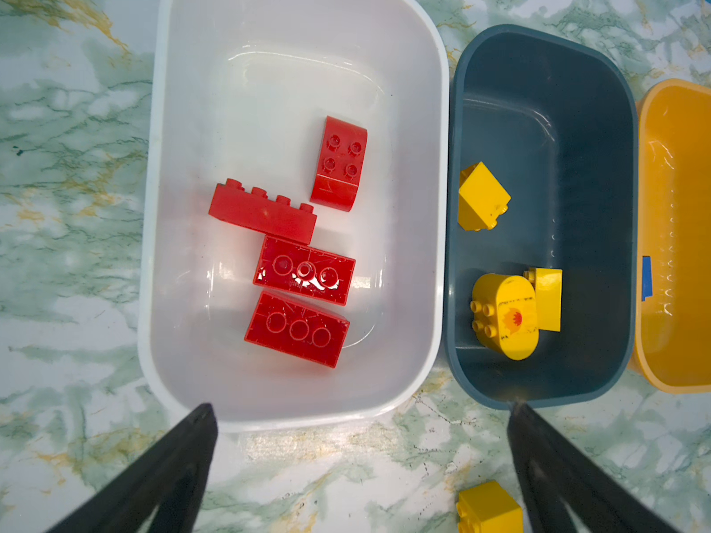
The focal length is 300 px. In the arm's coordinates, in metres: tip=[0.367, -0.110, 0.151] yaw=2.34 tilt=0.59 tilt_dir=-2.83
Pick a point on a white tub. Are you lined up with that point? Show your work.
White tub: pixel (260, 65)
Where the gripper would land: (309, 335)
Gap right in the picture ≈ -0.036 m
Gap up in the picture ≈ 0.183 m
Picture right, in the arm's axes = (cos(yaw), sin(yaw)) = (cos(2.34), sin(2.34)) = (-0.696, 0.718)
Picture up, in the arm's axes = (-sin(yaw), cos(yaw)) = (-0.718, -0.696)
Move = gap right × picture right + gap up × picture up = -0.036 × (-0.696, 0.718) + 0.183 × (-0.718, -0.696) = (-0.106, -0.153) m
Goal = tip + move = (0.367, -0.110) + (-0.106, -0.153) = (0.261, -0.263) m
Distance to move = √((-0.106)² + (-0.153)²) = 0.186 m
Lined up (within 0.02 m)? 0.186 ≥ 0.02, so no
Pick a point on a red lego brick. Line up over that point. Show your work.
Red lego brick: pixel (240, 208)
Where the gripper would land: (309, 335)
Gap right in the picture ≈ -0.046 m
Gap up in the picture ≈ 0.079 m
Picture right, in the arm's axes = (cos(yaw), sin(yaw)) = (cos(2.34), sin(2.34)) = (-0.696, 0.718)
Picture up, in the arm's axes = (-sin(yaw), cos(yaw)) = (-0.718, -0.696)
Move = gap right × picture right + gap up × picture up = -0.046 × (-0.696, 0.718) + 0.079 × (-0.718, -0.696) = (-0.025, -0.088) m
Goal = tip + move = (0.367, -0.110) + (-0.025, -0.088) = (0.342, -0.198) m
Distance to move = √((-0.025)² + (-0.088)²) = 0.091 m
Lined up before moving (within 0.02 m)? 0.091 ≥ 0.02, so no
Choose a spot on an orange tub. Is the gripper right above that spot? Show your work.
Orange tub: pixel (699, 320)
Where the gripper would land: (309, 335)
Gap right in the picture ≈ 0.400 m
Gap up in the picture ≈ -0.011 m, ignoring height (the point only appears above the landing spot because of the viewpoint)
Picture right, in the arm's axes = (cos(yaw), sin(yaw)) = (cos(2.34), sin(2.34)) = (-0.696, 0.718)
Picture up, in the arm's axes = (-sin(yaw), cos(yaw)) = (-0.718, -0.696)
Move = gap right × picture right + gap up × picture up = 0.400 × (-0.696, 0.718) + (-0.011) × (-0.718, -0.696) = (-0.271, 0.295) m
Goal = tip + move = (0.367, -0.110) + (-0.271, 0.295) = (0.096, 0.185) m
Distance to move = √((-0.271)² + 0.295²) = 0.401 m
Lined up (within 0.02 m)? 0.401 ≥ 0.02, so no
